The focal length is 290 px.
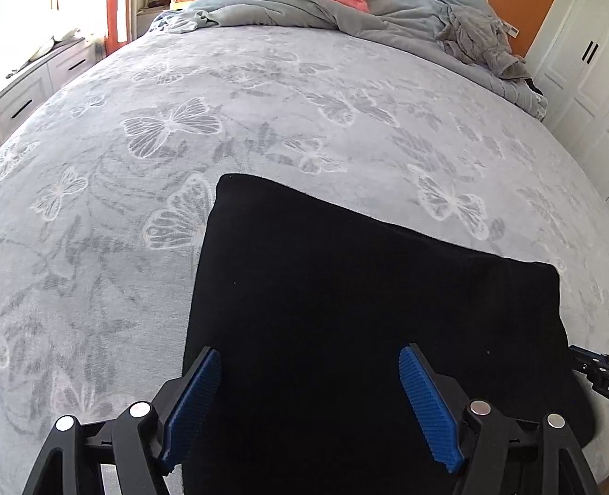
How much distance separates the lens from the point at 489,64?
904mm

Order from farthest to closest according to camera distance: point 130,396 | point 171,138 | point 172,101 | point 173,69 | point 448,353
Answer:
point 173,69, point 172,101, point 171,138, point 448,353, point 130,396

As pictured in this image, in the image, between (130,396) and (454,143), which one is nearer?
(130,396)

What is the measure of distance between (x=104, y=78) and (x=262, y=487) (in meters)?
0.64

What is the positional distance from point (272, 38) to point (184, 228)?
0.67m

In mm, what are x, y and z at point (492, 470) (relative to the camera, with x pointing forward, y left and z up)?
(41, -44, -50)

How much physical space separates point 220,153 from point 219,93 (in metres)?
0.16

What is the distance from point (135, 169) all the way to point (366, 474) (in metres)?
0.31

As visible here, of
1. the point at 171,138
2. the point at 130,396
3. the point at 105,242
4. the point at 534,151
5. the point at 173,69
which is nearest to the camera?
the point at 130,396

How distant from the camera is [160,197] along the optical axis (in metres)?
0.23

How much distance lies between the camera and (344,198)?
266 mm

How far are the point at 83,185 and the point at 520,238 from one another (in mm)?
513

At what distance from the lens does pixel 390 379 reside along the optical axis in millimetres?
154

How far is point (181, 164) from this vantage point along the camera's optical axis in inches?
10.06

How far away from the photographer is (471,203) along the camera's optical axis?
318 millimetres

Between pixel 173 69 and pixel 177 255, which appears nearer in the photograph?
pixel 177 255

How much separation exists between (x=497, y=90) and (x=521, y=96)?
5.79 inches

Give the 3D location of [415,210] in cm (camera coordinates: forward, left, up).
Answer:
(28.0, -11.3, 4.0)

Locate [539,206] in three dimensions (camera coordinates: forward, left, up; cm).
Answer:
(37.8, -40.7, 8.4)

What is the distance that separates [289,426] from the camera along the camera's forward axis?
0.431ft

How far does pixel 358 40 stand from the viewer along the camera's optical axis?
2.630 ft

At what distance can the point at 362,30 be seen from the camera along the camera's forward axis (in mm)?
827

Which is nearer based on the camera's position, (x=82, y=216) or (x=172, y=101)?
(x=82, y=216)
